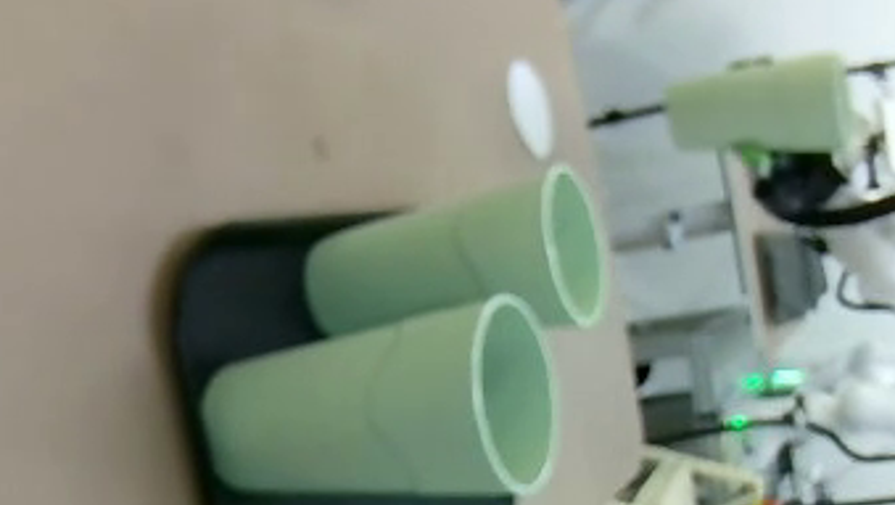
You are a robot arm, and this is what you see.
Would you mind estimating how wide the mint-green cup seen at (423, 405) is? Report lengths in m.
0.073

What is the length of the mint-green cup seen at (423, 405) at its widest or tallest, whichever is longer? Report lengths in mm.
171

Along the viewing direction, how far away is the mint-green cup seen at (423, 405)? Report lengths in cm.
39.4

